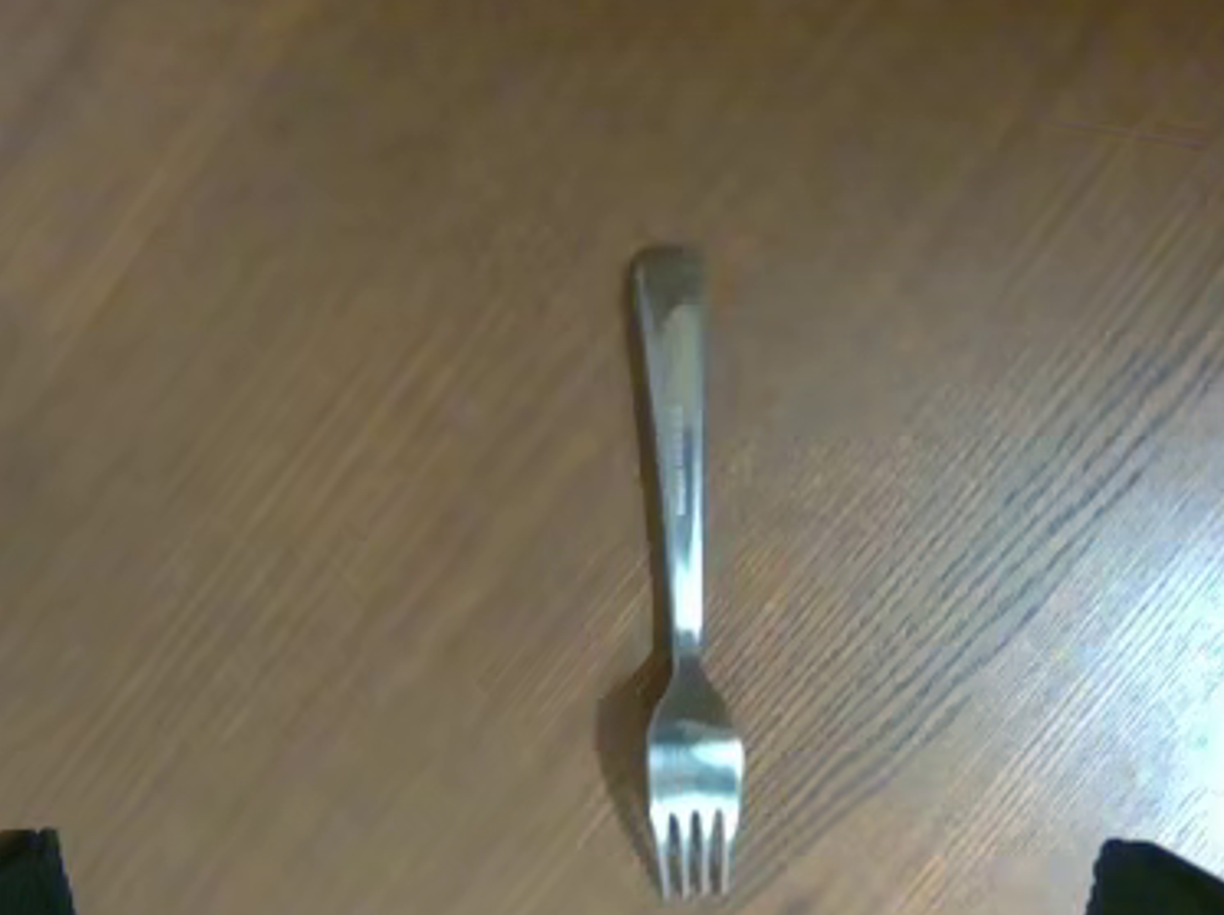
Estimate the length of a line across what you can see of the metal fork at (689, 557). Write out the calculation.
Real span ≈ 18.7 cm
Edges: (681, 250), (699, 896)
Span in pixels = √((699 - 681)² + (896 - 250)²) = 646 px
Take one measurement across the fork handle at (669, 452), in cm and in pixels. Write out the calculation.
Real span ≈ 11.2 cm
Edges: (669, 247), (669, 637)
Span in pixels = 637 - 247 = 390 px
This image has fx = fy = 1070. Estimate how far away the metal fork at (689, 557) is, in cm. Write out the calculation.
Distance from the camera = focal length · real span / span in pixels = 1070 · 18.7 / 646 = 31.0 cm
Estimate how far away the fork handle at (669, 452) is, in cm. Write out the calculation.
Distance from the camera = focal length · real span / span in pixels = 1070 · 11.2 / 390 = 30.7 cm
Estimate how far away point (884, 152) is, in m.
0.303
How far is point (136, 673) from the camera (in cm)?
31.2
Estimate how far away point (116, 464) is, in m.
0.310
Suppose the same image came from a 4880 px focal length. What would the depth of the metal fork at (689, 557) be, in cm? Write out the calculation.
Distance from the camera = focal length · real span / span in pixels = 4880 · 18.7 / 646 = 141.3 cm
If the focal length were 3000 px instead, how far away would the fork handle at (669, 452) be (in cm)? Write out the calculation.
Distance from the camera = focal length · real span / span in pixels = 3000 · 11.2 / 390 = 86.2 cm
